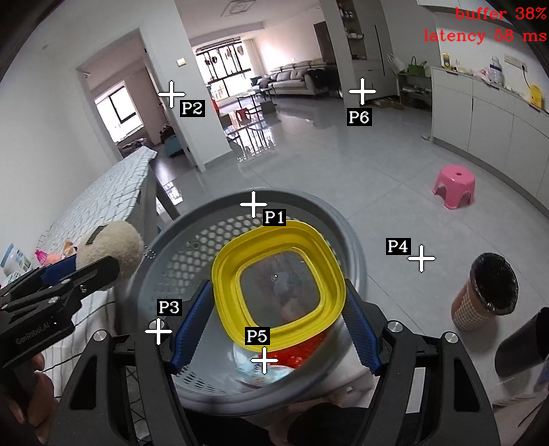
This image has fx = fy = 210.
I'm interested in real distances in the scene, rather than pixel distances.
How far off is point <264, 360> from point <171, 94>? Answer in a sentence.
Between point <171, 94> and point <264, 360>, the distance is 234.5 centimetres.
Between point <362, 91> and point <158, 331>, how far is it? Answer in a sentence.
The 3D distance between point <158, 331> and point <362, 91> comes to 365.5 centimetres.
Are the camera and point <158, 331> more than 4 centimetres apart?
Yes.
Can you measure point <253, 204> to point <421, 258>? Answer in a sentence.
Point <421, 258> lies at a distance from point <253, 204> of about 98.1 centimetres.
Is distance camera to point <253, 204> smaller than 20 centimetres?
No.
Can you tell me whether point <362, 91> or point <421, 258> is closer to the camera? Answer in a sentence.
In the depth comparison of point <362, 91> and point <421, 258>, the closer one is point <421, 258>.
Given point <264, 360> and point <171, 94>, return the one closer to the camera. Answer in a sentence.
In the depth comparison of point <264, 360> and point <171, 94>, the closer one is point <264, 360>.
